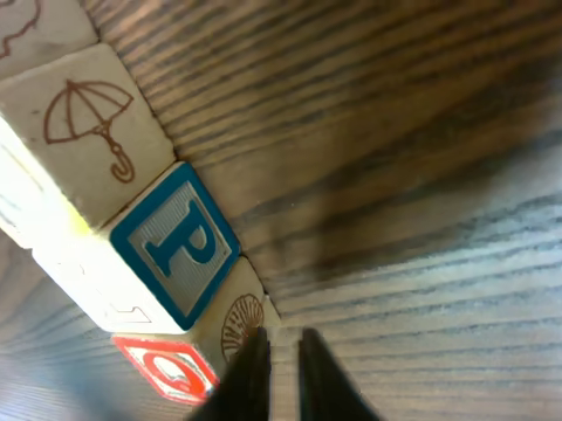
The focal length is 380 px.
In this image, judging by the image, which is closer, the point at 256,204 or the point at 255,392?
the point at 255,392

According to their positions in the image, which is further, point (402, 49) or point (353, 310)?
point (353, 310)

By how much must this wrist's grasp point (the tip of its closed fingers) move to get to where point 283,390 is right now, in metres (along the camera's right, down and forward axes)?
(0.001, 0.036, 0.054)

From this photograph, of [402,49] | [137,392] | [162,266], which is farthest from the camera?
[137,392]

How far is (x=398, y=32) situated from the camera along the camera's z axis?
6.2 cm

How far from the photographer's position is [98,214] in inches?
2.97

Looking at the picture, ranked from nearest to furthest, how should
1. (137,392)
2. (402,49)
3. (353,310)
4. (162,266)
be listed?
(402,49) < (162,266) < (353,310) < (137,392)

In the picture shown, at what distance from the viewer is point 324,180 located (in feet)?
0.275

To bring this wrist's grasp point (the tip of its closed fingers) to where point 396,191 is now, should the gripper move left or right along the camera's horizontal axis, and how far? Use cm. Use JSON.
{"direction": "right", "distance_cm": 2.4}

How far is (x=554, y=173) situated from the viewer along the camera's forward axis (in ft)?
0.215

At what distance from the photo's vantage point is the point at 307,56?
0.069 meters

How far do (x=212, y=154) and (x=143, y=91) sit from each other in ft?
0.069

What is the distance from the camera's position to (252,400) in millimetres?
61

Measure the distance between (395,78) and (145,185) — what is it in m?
0.057

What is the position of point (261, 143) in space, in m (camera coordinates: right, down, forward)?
(-0.004, -0.015, 0.084)

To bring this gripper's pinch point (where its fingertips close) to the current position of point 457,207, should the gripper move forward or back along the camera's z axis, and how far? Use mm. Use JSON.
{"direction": "back", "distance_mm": 18}

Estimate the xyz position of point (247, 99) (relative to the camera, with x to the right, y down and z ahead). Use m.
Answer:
(-0.007, -0.023, 0.079)

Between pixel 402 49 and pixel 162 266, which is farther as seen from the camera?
pixel 162 266

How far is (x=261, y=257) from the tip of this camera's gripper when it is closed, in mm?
25

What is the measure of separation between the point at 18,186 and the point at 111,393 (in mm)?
202

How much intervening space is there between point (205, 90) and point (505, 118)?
0.189ft

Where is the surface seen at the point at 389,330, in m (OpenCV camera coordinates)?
(0.030, 0.033, 0.106)

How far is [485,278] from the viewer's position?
8.4 centimetres

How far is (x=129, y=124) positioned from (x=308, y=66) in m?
0.042

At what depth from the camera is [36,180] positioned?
0.070 meters

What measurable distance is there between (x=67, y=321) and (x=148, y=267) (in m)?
0.138

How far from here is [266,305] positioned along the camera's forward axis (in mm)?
114
